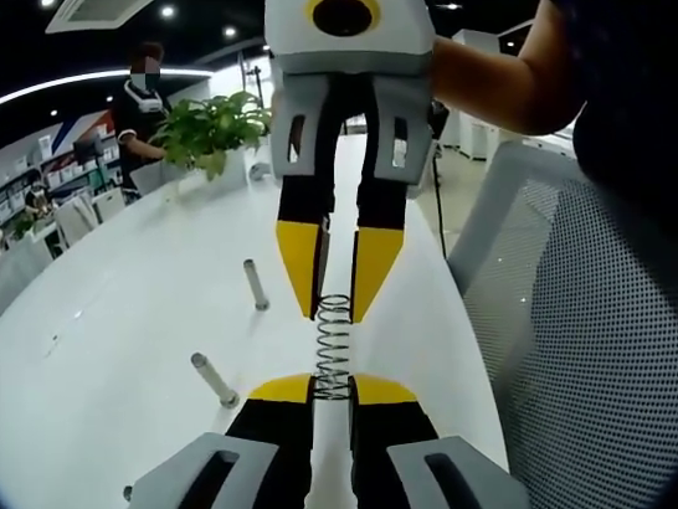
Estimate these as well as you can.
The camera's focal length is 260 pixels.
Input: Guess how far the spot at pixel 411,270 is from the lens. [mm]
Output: Approximately 308 millimetres
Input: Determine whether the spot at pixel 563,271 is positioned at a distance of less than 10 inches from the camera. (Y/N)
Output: Y
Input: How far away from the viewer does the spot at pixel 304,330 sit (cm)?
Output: Approximately 24.1 centimetres
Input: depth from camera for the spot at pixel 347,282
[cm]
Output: Approximately 30.1 centimetres
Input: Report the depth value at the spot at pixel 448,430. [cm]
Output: Approximately 14.0 centimetres
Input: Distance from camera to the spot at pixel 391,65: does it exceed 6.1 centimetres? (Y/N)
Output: Y
